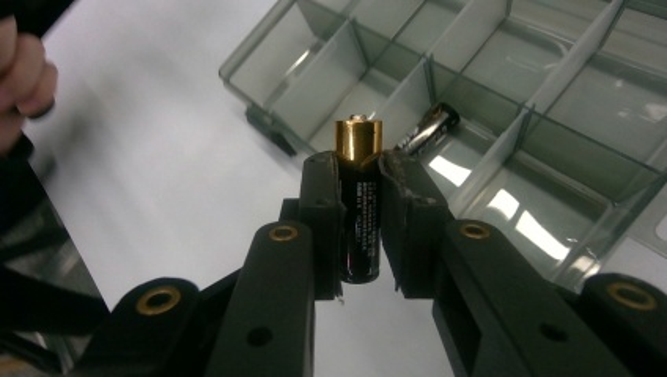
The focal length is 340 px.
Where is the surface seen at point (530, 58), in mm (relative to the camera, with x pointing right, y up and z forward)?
(103, 67, 176)

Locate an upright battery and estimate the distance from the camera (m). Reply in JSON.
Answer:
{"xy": [359, 206], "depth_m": 0.106}

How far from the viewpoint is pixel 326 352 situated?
0.169 meters

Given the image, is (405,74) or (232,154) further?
(232,154)

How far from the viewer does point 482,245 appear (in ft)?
0.229

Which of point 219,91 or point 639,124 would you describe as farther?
point 219,91

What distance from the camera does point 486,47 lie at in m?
0.186

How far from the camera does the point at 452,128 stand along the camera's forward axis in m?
0.177

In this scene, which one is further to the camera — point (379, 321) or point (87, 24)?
point (87, 24)

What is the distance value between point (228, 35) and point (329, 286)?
0.242 m

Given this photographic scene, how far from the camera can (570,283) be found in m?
0.143

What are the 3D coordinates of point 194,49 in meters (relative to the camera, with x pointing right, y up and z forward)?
(-0.110, 0.110, 0.270)

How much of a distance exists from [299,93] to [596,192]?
0.475ft

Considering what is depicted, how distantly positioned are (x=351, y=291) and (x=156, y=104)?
0.210m

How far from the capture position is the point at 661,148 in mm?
145

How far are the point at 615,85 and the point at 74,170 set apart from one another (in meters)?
0.365

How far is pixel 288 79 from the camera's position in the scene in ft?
0.743

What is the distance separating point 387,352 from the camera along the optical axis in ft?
0.524
